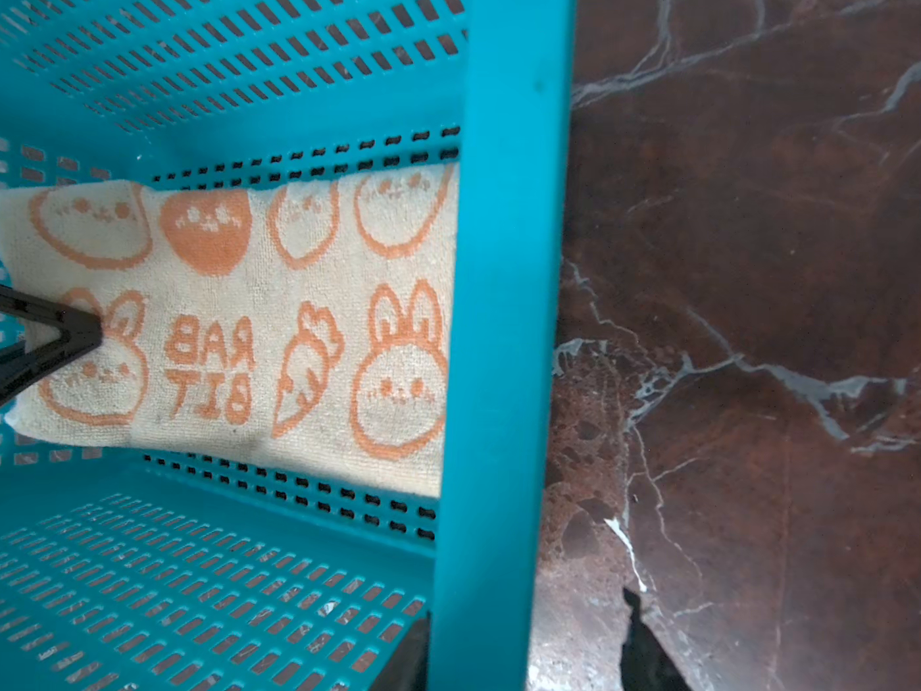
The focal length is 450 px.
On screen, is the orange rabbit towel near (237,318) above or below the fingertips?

above

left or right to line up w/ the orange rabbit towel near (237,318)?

left

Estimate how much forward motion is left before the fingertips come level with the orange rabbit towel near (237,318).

about 14.3 cm

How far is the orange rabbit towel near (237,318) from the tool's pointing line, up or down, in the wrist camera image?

up 1.9 cm

